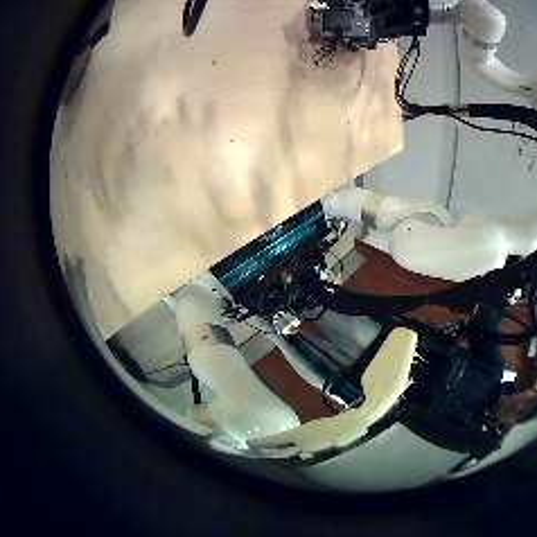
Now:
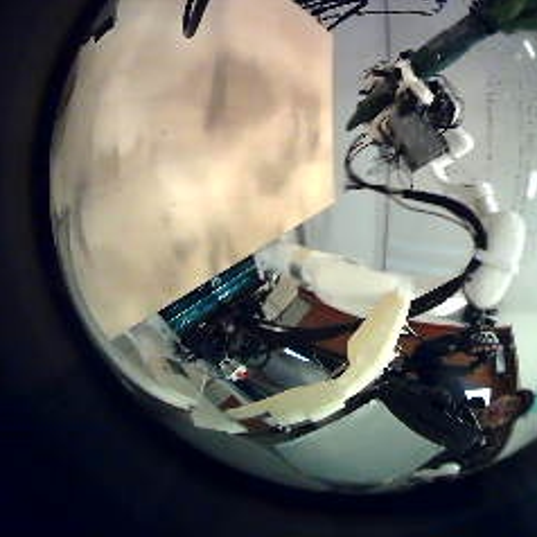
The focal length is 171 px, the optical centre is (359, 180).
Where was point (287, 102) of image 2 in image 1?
hidden
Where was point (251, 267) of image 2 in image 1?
[318, 214]
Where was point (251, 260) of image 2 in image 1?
[319, 206]
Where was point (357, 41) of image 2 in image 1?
out of view
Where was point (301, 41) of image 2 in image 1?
out of view
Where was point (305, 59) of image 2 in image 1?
out of view
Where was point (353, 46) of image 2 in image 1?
out of view
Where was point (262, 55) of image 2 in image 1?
out of view
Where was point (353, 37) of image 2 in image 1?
out of view
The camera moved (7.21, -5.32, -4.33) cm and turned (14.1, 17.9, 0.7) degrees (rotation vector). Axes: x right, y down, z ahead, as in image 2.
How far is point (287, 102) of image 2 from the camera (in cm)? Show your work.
In image 1: hidden, so can't triangulate
Depth by eye ≈ 48.3 cm
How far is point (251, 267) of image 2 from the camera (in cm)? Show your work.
In image 1: (318, 214)
Lens distortion: too large to triangulate
Depth by eye ≈ 42.2 cm
